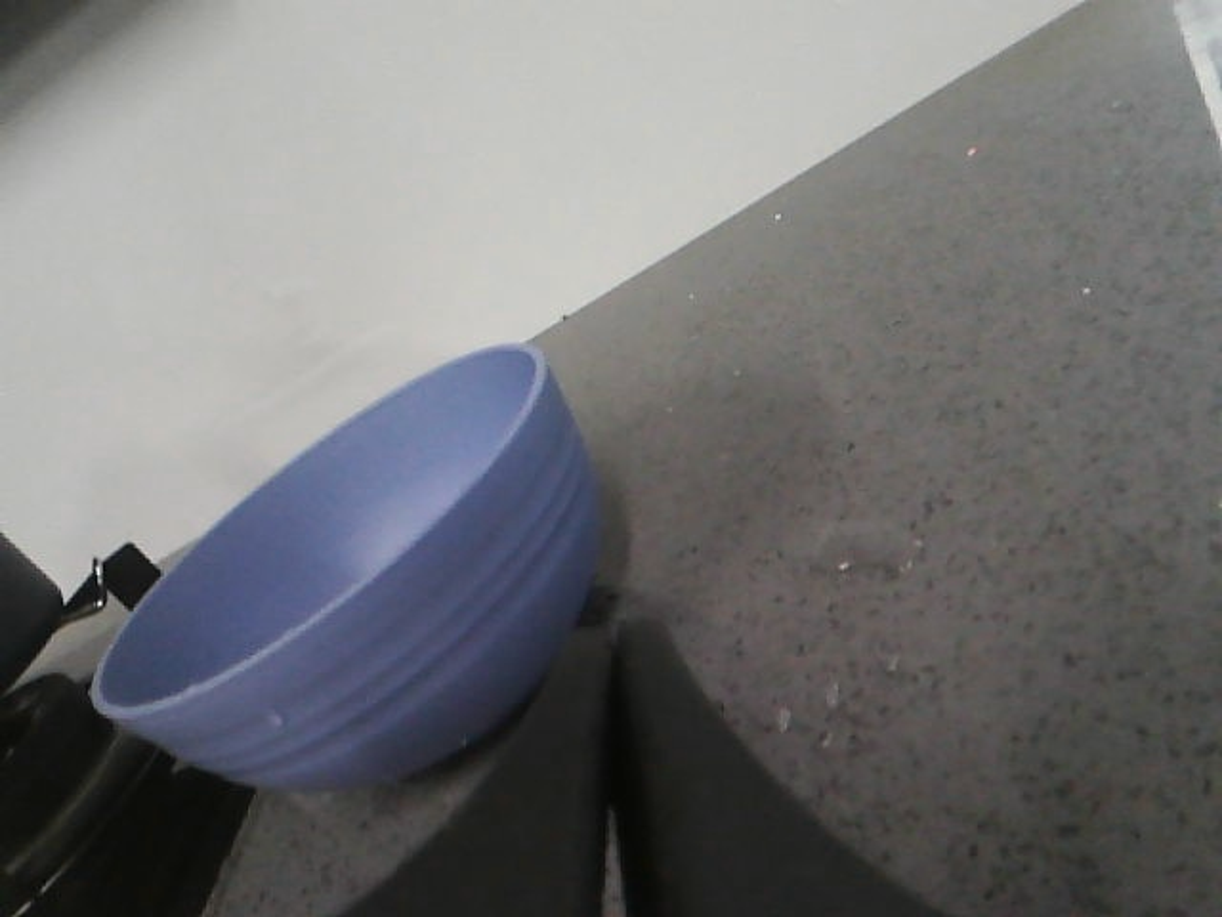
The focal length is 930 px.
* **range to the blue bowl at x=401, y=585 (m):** 0.202
